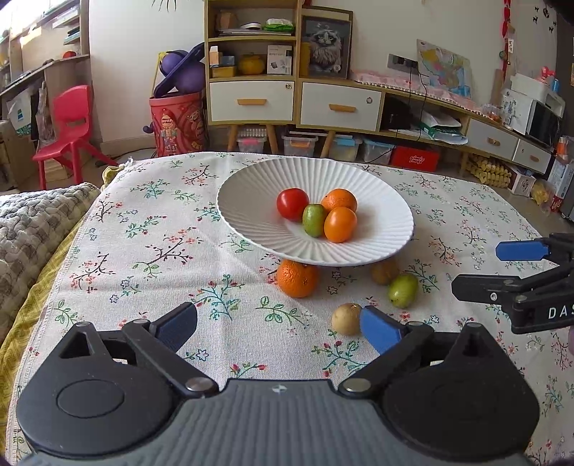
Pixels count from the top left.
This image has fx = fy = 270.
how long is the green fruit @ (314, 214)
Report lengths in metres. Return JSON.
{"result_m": 0.034}

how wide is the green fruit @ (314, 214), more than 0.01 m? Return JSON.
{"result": true}

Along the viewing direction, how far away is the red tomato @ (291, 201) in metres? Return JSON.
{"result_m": 0.285}

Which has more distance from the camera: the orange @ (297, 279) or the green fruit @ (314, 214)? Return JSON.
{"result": "green fruit"}

